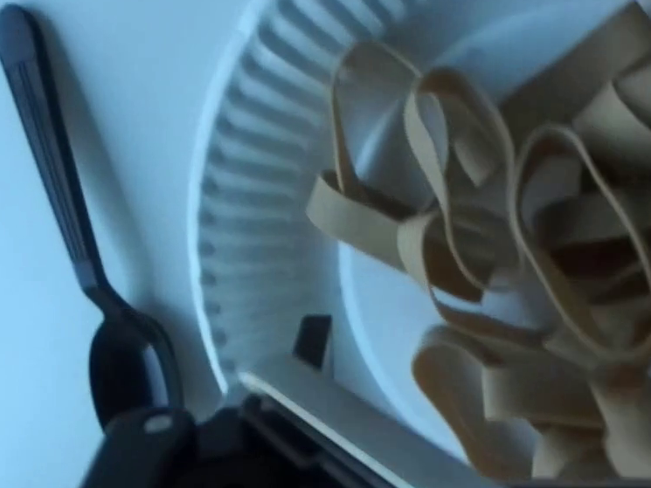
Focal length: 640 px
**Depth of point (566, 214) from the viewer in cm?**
14.7 centimetres

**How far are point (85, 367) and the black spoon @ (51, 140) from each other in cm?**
8.1 centimetres

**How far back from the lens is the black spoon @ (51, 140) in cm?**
20.5 centimetres

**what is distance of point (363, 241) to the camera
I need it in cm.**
17.4 centimetres

